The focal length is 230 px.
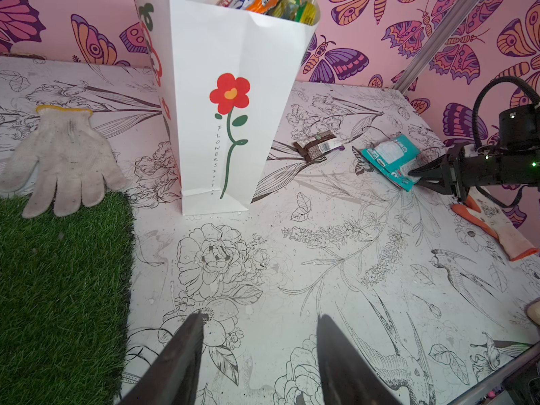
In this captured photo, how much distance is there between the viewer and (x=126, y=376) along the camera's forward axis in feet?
0.807

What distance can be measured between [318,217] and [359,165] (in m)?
0.198

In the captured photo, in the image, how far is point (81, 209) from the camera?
30.3cm

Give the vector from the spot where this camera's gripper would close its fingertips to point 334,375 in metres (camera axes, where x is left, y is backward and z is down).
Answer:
(-0.027, 0.016, 0.005)

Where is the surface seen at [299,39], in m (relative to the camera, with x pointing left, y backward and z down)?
(-0.024, -0.188, -0.127)

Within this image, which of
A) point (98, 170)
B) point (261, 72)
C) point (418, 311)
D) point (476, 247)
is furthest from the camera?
point (476, 247)

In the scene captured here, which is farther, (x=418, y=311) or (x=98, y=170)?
(x=418, y=311)

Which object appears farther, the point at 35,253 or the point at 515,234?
the point at 515,234

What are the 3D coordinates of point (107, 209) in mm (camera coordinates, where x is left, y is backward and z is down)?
(231, -313, 9)

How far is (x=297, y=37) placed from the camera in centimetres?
18.7

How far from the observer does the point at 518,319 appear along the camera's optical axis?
45.6 cm

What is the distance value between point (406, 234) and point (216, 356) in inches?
16.26

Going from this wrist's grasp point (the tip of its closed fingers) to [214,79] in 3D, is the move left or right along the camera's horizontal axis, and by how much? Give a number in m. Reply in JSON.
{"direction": "left", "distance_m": 0.044}

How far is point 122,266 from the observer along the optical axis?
287mm

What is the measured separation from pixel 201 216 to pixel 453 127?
0.836m

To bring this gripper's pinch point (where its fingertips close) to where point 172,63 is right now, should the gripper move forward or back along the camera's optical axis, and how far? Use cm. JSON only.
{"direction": "forward", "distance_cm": 8.2}

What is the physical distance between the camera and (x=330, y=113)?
631 mm

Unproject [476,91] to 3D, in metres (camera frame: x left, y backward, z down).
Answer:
(-0.604, -0.691, -0.304)

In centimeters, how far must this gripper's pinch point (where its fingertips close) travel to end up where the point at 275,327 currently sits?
25.0

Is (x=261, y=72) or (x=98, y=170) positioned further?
(x=98, y=170)

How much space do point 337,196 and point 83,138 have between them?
472 millimetres

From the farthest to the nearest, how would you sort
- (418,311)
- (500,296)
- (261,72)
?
(500,296)
(418,311)
(261,72)

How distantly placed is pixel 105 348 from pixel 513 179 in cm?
66.7

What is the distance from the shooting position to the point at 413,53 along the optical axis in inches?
30.91

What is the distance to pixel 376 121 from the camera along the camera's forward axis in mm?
683

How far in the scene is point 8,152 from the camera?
0.323 m

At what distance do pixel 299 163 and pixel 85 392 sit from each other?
44.8 centimetres
